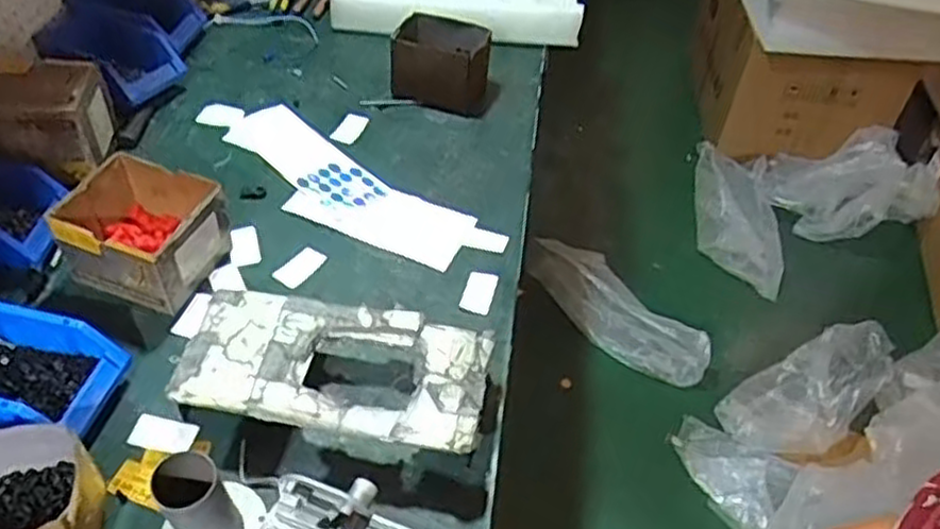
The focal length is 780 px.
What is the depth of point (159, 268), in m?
0.875
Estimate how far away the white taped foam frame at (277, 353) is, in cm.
82.1
